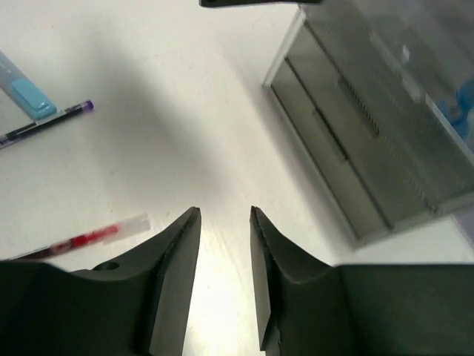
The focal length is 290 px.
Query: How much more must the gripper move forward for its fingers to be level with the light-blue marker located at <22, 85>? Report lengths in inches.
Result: 7.0 inches or so.
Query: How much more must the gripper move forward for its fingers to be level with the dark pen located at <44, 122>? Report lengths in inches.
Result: 5.7 inches or so.
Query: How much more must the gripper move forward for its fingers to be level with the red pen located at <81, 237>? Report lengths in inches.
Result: 1.6 inches or so.
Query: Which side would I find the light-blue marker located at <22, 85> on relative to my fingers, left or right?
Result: Left, as far as I can tell.
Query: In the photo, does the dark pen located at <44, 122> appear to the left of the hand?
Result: yes
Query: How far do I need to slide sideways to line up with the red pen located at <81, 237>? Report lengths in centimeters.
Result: It comes to 13.2 centimeters left.
